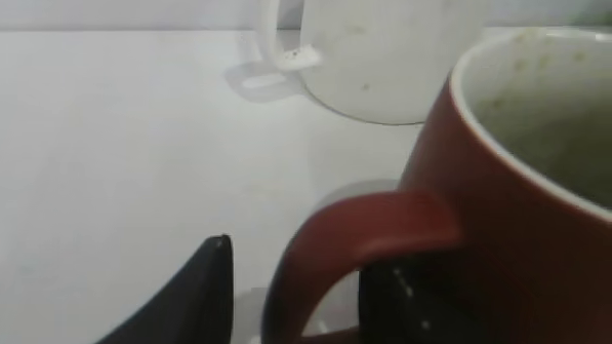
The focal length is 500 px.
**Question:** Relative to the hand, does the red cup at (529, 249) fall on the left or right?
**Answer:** In the photo, the red cup at (529, 249) is found to the right of the gripper.

